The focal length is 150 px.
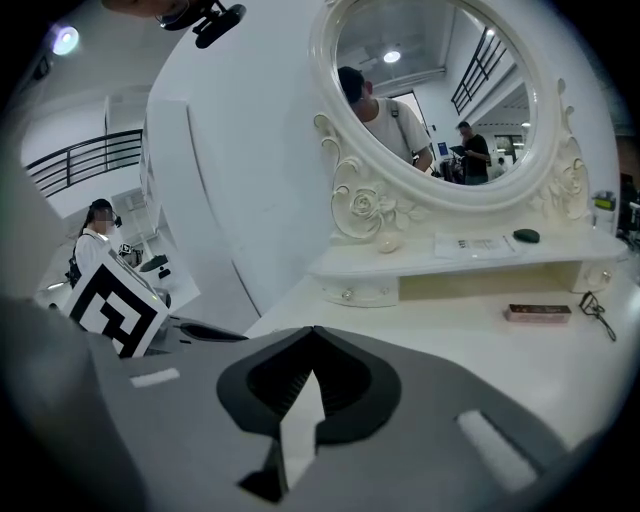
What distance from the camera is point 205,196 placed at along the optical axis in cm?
70.9

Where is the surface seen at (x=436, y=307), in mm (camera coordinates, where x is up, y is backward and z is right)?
(-100, -222, 215)

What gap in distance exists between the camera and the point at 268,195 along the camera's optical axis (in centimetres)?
50.4

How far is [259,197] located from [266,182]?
0.069 m

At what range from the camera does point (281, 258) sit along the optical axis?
0.595 meters

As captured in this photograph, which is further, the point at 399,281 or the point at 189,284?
the point at 189,284

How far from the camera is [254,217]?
585mm

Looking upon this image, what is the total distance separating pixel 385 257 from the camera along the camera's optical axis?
0.883ft

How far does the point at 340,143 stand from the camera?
0.945 ft

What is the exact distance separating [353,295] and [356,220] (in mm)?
172

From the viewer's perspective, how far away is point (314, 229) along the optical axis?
1.526 ft

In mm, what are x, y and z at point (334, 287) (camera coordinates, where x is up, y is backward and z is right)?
(-73, -303, 35)

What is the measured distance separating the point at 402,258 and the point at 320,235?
10.49 inches

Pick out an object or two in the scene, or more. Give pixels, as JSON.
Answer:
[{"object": "box", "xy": [540, 312]}, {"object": "ornate white oval mirror", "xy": [440, 90]}]

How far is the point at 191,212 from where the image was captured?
2.125 feet

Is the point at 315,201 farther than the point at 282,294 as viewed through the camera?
No

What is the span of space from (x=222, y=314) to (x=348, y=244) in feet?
2.680

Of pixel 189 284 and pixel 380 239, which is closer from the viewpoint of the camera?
pixel 380 239
